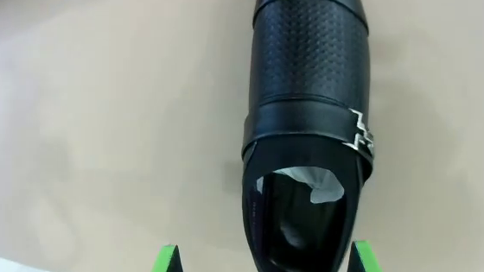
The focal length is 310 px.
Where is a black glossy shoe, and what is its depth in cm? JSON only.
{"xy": [308, 150], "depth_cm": 16.7}
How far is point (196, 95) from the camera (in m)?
0.259
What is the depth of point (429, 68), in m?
0.224
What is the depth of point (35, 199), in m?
0.325
